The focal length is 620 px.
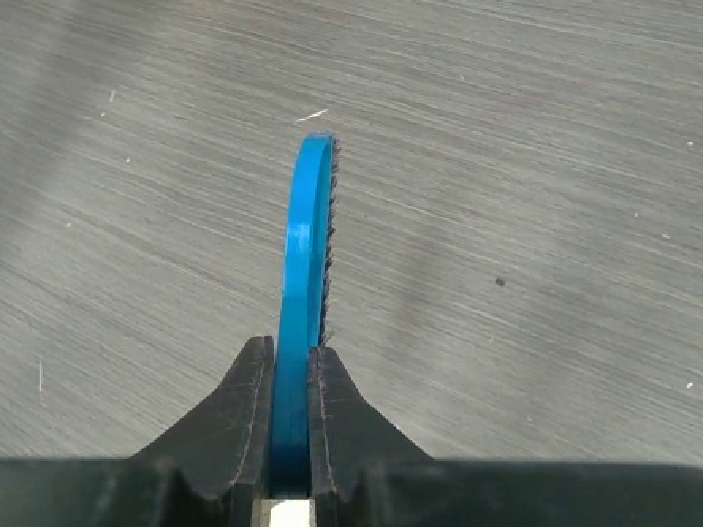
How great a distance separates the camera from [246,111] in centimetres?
48.9

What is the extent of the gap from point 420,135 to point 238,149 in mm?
140

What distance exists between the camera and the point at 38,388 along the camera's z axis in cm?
46.1

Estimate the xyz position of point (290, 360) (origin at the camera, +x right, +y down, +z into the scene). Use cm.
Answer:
(-1.3, 2.0, 13.0)

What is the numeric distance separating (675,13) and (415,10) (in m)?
0.175

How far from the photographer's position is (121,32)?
542 millimetres

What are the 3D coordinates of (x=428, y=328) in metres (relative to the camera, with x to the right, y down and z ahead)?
(0.049, 0.043, 0.410)

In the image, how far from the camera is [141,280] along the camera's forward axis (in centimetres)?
46.7

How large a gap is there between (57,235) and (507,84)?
370mm

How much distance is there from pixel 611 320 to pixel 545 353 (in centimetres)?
4.4

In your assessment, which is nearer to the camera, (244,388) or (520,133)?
(244,388)

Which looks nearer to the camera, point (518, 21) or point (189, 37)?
point (518, 21)

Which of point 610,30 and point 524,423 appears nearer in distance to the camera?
point 524,423

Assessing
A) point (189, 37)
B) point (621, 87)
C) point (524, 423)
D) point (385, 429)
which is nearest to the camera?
point (385, 429)

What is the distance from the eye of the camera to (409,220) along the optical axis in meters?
0.433

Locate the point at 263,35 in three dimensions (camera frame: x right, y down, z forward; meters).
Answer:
(-0.072, -0.186, 0.505)

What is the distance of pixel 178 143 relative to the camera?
0.495 metres

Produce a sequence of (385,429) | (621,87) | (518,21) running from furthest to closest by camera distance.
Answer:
1. (518,21)
2. (621,87)
3. (385,429)

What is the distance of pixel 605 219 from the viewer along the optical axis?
1.328ft

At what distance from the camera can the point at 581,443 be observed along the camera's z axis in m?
0.371

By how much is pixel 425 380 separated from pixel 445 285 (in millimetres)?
64

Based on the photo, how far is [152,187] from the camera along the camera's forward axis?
1.602 ft

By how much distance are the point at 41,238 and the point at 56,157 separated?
7.4cm
